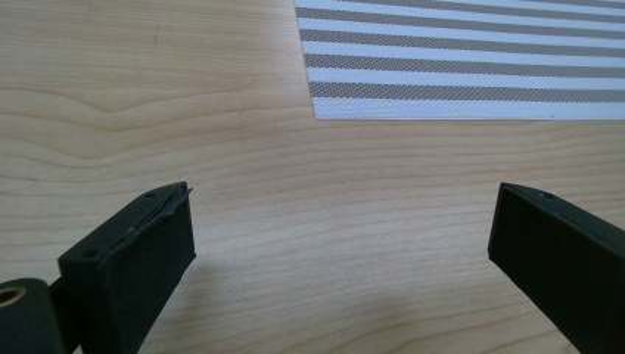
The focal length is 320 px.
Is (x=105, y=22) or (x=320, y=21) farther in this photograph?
(x=320, y=21)

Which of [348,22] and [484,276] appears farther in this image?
[348,22]

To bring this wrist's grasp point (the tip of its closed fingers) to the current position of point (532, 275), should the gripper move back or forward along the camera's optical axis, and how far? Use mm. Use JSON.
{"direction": "back", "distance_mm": 37}

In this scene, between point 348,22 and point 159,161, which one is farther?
point 348,22

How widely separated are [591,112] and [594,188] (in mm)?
61

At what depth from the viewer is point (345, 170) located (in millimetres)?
144

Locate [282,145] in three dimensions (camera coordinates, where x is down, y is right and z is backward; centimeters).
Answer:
(-1.5, -1.4, -14.6)

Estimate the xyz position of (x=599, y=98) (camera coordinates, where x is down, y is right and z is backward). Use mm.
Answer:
(-51, 186, -206)

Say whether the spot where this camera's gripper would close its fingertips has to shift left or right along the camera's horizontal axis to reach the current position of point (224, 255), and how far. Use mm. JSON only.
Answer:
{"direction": "left", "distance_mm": 42}

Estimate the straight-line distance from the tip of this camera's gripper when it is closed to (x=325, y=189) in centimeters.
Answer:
2.5

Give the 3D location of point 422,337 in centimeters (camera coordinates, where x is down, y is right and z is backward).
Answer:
(5.7, 3.9, -11.3)

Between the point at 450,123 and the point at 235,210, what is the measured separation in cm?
12.1

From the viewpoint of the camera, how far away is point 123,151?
0.431 feet

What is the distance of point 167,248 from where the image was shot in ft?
0.25

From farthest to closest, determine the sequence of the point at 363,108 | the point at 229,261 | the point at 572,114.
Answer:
the point at 572,114
the point at 363,108
the point at 229,261

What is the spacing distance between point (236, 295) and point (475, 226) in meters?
0.10

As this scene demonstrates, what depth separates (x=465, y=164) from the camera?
15.8 centimetres

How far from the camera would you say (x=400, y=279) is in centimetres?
12.3

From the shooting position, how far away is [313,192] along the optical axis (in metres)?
0.14

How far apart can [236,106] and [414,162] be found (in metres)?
0.09

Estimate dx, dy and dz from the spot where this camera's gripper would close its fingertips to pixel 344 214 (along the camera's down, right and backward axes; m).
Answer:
(0.008, 0.003, -0.019)

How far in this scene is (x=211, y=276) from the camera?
113 millimetres

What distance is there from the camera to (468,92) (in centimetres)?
18.7

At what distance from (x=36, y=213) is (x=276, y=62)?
124 millimetres

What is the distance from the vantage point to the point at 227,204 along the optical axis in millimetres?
127

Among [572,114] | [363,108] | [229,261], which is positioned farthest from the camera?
[572,114]
